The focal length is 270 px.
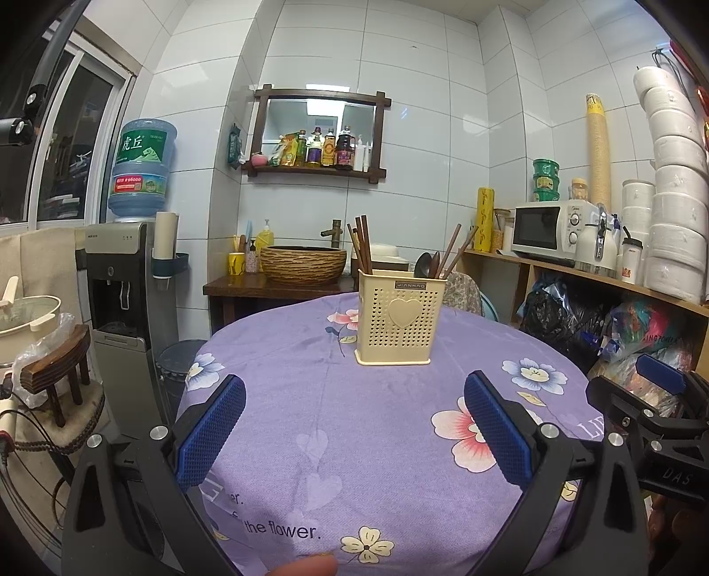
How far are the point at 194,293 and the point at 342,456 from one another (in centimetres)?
103.2

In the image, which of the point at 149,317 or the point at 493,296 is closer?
the point at 149,317

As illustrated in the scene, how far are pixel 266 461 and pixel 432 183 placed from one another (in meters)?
1.57

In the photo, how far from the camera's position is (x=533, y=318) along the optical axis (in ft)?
2.74

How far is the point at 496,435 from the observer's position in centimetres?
7.7

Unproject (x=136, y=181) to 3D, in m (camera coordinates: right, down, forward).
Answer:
(-0.784, -0.413, 0.670)

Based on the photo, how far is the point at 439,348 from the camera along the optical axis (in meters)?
0.54

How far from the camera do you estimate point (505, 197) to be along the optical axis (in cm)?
132.4

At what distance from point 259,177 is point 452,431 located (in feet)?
4.77

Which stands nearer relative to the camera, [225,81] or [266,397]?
[266,397]

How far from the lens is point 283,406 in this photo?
1.036 ft

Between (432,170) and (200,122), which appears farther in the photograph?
(432,170)

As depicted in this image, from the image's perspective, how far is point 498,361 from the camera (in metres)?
0.48

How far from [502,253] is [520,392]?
0.96 meters

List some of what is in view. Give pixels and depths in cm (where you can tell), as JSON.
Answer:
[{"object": "microwave", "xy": [552, 233], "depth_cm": 89.1}, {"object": "water dispenser", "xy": [126, 284]}, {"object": "wooden stool", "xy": [58, 372]}, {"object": "cream perforated utensil holder", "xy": [401, 317], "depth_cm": 43.6}, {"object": "purple flowered cloth", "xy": [355, 443], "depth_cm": 26.4}]

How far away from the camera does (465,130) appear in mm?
1383

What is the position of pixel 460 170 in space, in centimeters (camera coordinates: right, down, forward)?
(64.0, -77.1, 144.3)

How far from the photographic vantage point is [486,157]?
1.44m
